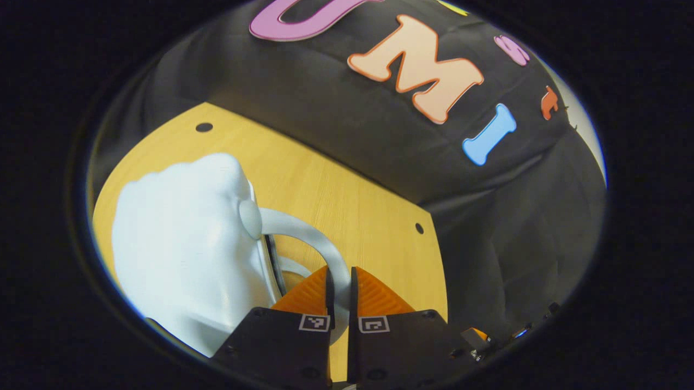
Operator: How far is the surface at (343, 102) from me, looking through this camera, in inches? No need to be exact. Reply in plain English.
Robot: The surface at (343, 102) has a depth from the camera of 16in.
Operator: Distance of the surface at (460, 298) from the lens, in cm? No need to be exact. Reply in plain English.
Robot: In this image, the depth of the surface at (460, 298) is roughly 64cm.
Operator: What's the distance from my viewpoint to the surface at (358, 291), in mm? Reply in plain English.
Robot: The estimated depth of the surface at (358, 291) from the camera is 99mm.
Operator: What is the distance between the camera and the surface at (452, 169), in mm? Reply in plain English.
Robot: Along the camera's viewing axis, the surface at (452, 169) is 547mm out.
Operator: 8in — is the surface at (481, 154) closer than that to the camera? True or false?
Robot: false
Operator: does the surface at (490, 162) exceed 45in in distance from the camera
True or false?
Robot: false
